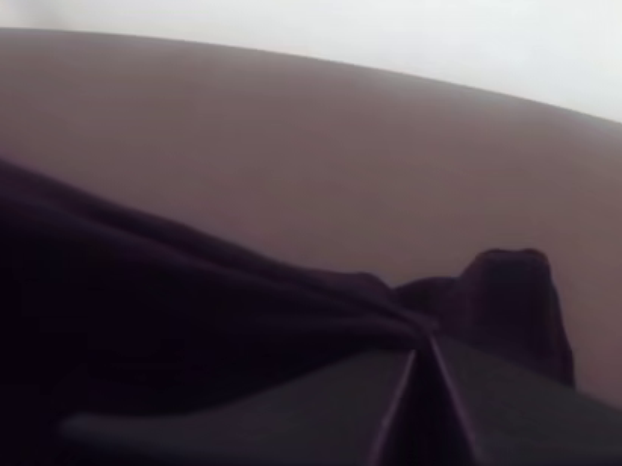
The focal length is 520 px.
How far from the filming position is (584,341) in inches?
6.87

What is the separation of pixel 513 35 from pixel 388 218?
19.5 centimetres

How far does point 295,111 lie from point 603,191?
150mm

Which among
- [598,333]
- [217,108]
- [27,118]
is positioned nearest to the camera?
[598,333]

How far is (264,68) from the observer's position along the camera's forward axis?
0.891 ft

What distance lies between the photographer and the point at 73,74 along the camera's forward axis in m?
0.316

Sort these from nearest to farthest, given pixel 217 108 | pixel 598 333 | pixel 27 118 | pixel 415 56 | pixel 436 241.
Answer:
pixel 598 333, pixel 436 241, pixel 217 108, pixel 27 118, pixel 415 56

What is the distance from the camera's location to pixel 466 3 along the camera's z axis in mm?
318

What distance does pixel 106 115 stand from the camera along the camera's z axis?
288 millimetres

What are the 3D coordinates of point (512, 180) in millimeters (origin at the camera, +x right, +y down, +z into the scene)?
(86, -22, 210)

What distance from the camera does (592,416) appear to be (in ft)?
0.165

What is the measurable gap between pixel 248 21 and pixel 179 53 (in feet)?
0.493

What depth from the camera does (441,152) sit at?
0.224 meters

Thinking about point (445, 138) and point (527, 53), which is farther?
point (527, 53)

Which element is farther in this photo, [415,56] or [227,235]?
[415,56]

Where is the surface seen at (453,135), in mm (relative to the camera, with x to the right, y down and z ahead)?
(64, -44, 226)

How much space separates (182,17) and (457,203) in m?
0.364

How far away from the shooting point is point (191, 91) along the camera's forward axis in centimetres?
27.8

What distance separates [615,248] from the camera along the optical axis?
186 mm

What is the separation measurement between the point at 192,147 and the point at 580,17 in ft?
0.825

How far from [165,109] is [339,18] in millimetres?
174

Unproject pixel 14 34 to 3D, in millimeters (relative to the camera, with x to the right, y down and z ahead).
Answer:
(-265, -161, 371)
